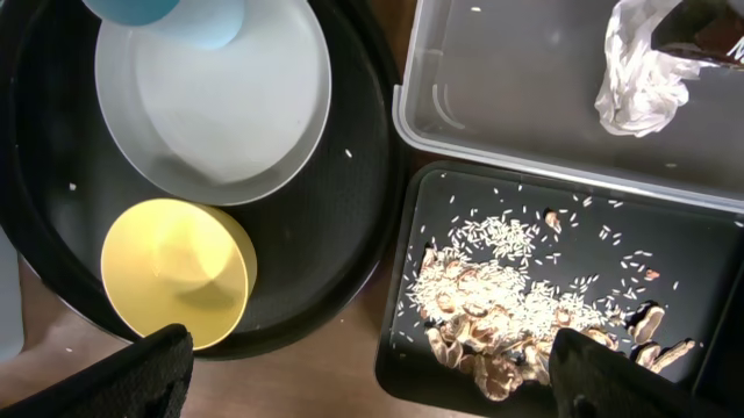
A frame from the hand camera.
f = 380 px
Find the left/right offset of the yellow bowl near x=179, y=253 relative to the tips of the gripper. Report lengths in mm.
169 left
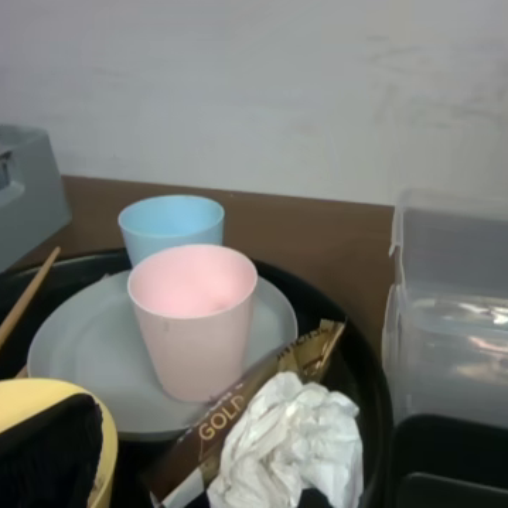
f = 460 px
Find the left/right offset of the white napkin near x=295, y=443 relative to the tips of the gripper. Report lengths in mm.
13 left
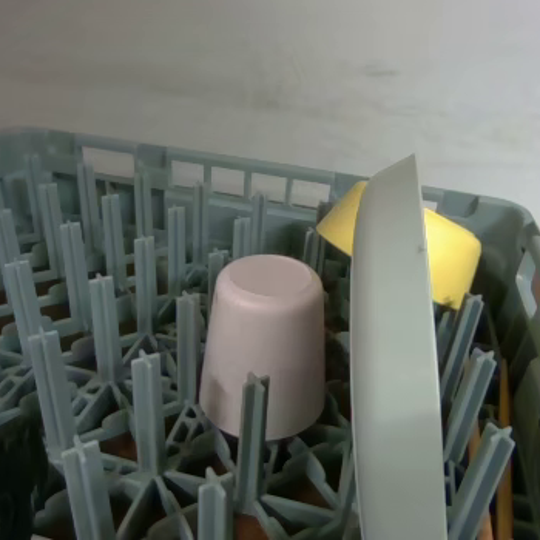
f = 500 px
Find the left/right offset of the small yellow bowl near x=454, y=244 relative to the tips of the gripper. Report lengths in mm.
102 right
